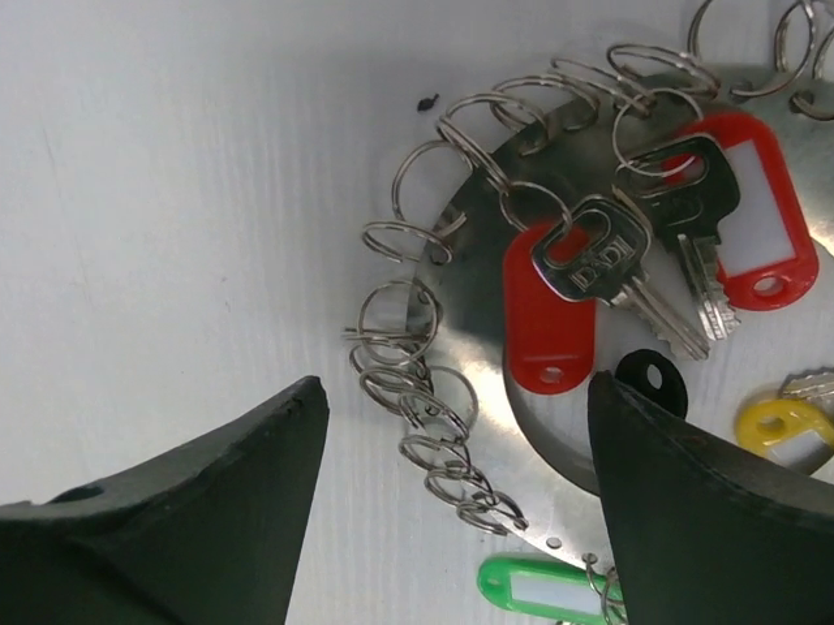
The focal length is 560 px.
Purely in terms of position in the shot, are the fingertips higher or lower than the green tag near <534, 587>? Higher
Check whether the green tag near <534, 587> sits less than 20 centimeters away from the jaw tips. Yes
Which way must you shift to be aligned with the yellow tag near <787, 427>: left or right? right
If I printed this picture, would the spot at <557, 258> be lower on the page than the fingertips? No
